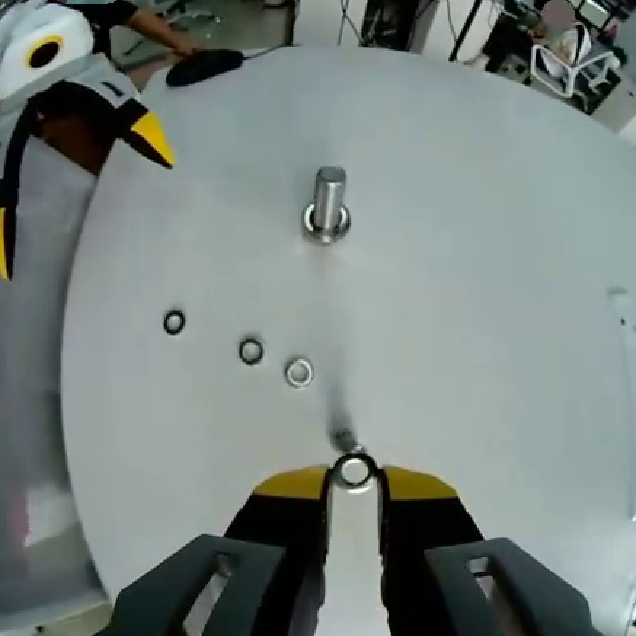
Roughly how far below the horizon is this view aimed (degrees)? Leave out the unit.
73
